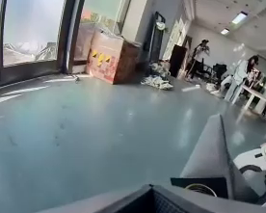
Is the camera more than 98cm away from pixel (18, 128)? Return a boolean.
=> false
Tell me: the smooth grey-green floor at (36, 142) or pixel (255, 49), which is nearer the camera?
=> the smooth grey-green floor at (36, 142)
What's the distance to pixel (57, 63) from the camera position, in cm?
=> around 122.6cm
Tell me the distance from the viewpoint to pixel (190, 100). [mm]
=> around 1711mm
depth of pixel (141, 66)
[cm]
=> around 232.2cm
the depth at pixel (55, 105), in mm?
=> around 851mm
